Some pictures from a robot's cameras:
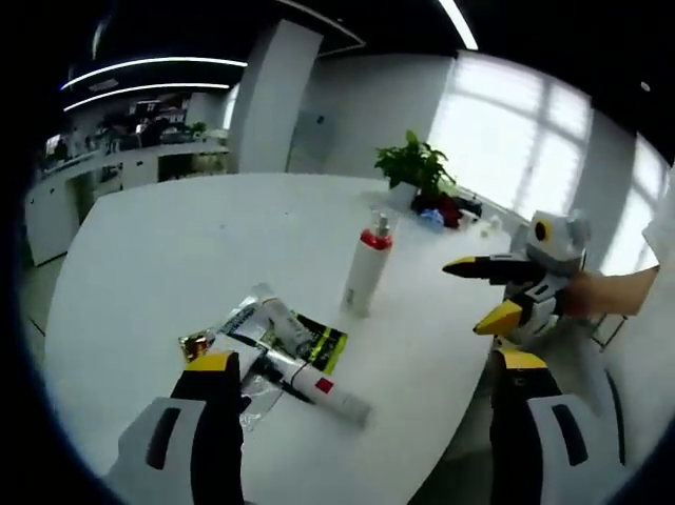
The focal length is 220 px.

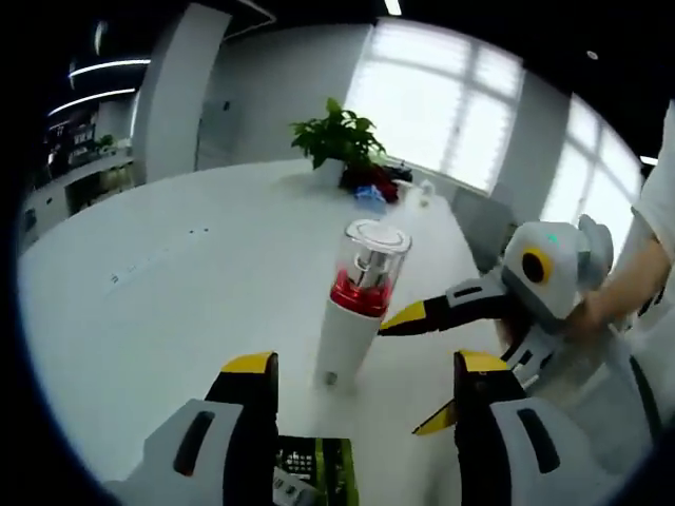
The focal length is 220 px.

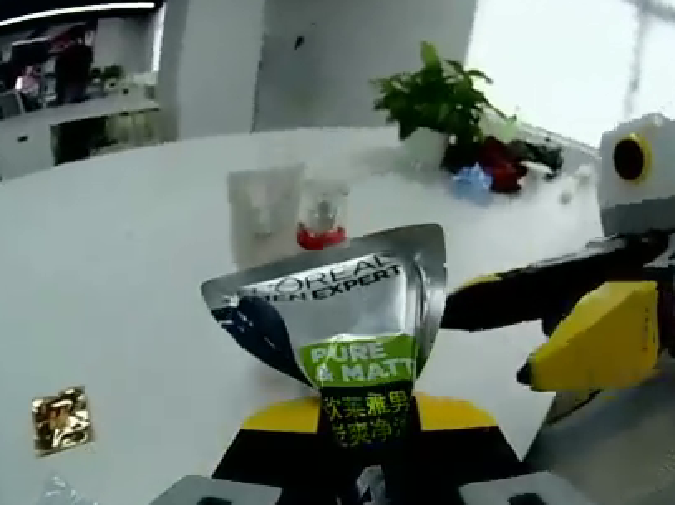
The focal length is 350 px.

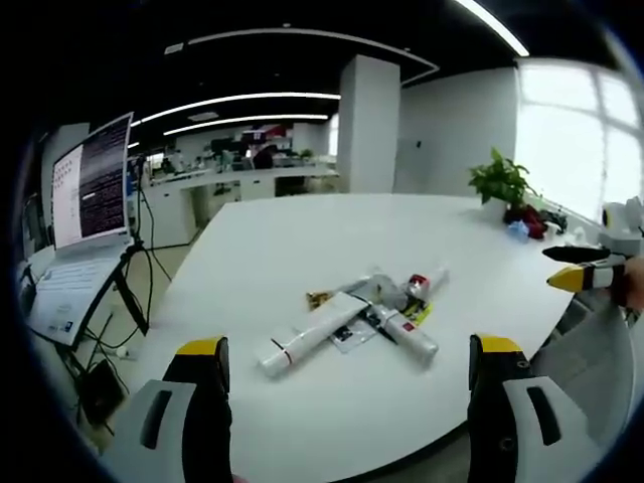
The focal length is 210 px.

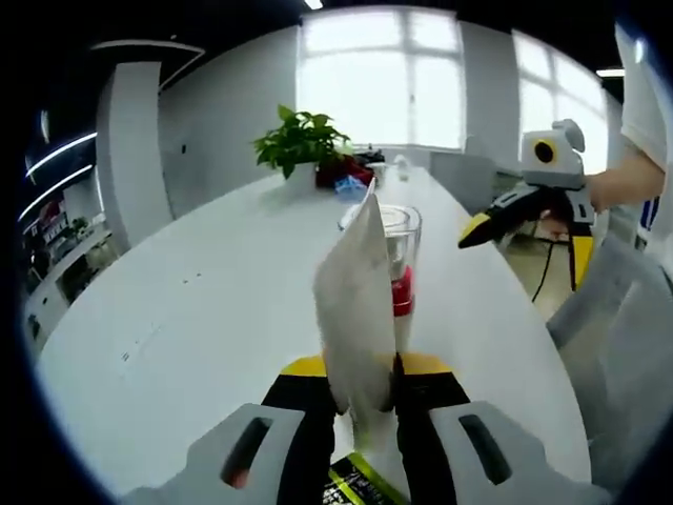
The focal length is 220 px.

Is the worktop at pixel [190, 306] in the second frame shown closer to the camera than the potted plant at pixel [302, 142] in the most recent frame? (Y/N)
Y.
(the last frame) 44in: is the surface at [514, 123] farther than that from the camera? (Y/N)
Y.
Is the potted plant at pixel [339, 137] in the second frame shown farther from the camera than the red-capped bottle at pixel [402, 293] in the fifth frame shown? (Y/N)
Y.
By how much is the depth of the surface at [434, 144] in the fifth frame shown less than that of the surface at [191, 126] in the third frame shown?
23.8in.
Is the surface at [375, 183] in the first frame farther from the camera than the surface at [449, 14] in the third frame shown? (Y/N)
N.
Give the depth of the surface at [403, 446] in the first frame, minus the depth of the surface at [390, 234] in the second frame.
1.4in.
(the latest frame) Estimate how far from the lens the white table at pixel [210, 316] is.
10.5in.
